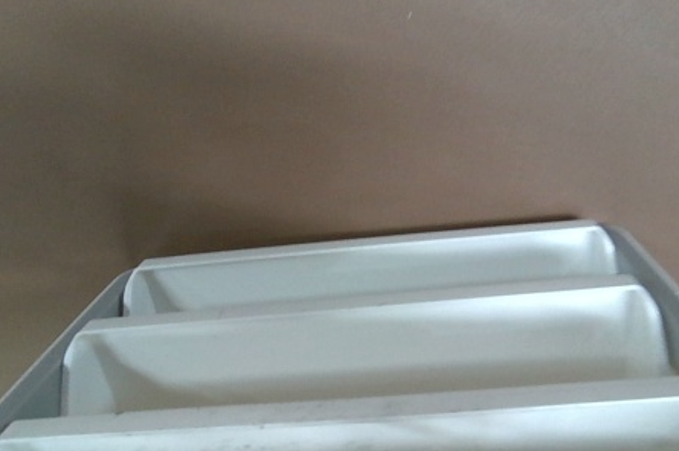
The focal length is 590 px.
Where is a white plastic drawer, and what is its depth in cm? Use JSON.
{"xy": [315, 271], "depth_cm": 32.3}
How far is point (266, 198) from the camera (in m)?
0.326
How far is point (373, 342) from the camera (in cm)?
26.5
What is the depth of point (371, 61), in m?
0.289
